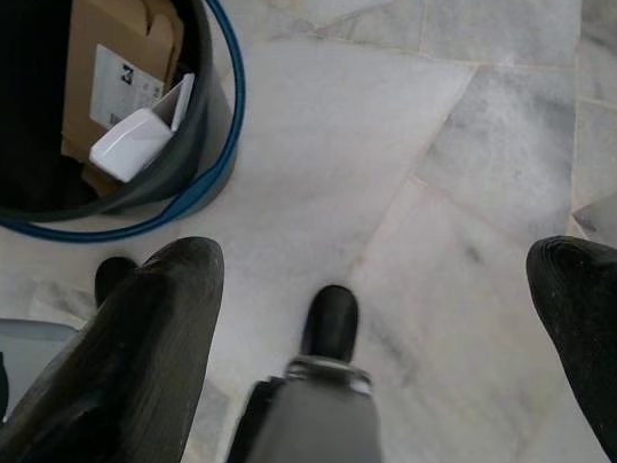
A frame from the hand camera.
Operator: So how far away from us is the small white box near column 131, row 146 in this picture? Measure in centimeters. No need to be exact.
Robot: 37
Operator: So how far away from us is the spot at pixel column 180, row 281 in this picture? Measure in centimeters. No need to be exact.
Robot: 8
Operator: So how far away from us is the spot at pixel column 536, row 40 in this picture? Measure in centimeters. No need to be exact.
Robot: 64
